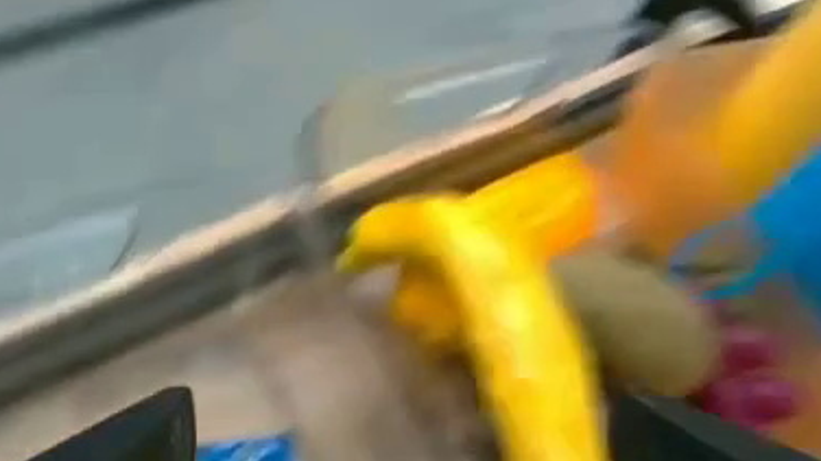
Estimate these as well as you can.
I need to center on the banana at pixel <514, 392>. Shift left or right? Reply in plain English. For alignment with the banana at pixel <514, 392>, the direction of travel is right.
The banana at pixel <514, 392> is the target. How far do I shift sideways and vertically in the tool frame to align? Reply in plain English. In the gripper frame, pointing the fingers straight at the banana at pixel <514, 392> calls for a shift of 4.1 cm to the right and 4.7 cm down.
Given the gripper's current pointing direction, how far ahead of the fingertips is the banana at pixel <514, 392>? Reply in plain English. Only counting the approach direction, the banana at pixel <514, 392> is forward of the fingertip plane by 9.3 cm.
